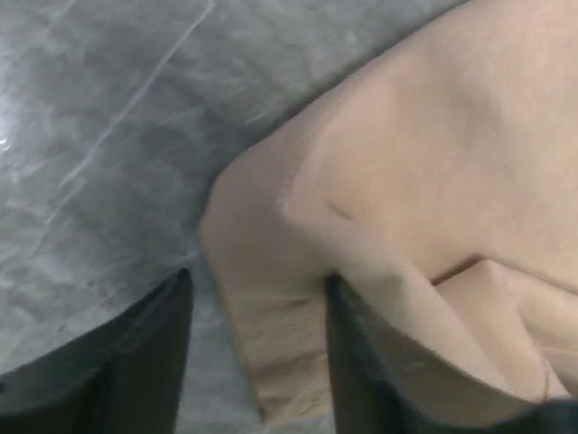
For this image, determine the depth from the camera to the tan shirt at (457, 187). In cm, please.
15.7 cm
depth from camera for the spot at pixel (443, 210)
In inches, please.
6.2 in
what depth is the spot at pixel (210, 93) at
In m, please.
0.133 m
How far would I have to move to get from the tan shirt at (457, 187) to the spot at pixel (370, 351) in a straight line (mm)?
77 mm
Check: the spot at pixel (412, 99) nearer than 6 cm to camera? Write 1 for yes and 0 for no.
0
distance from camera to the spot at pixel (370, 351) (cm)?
9.3 cm
